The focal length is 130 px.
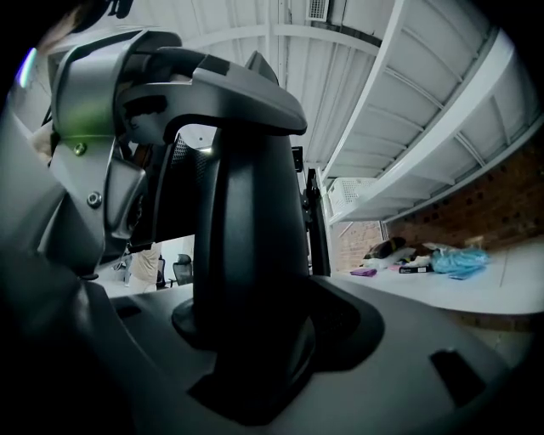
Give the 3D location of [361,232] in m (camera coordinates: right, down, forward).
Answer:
(1.100, 0.240, 1.435)

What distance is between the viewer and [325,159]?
2.326 meters

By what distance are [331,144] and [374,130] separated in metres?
1.599

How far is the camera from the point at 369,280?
0.514 meters

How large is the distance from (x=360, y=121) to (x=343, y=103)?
1224 mm

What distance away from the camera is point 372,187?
482 mm

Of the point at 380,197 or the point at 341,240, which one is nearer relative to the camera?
the point at 380,197

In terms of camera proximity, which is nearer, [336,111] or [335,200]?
[335,200]

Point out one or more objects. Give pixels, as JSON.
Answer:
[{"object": "dark upright post", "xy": [247, 279]}]

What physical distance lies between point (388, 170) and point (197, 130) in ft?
8.130

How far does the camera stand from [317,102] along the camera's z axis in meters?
1.271

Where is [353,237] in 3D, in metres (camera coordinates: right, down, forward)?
(1.094, 0.336, 1.613)

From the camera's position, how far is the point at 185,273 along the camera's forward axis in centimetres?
170.9

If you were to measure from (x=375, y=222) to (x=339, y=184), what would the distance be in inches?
32.84

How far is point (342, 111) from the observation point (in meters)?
1.352

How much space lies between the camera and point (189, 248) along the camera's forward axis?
483.2cm

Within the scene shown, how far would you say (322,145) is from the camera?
200.2 centimetres

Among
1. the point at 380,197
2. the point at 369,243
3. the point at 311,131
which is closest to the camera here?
the point at 380,197
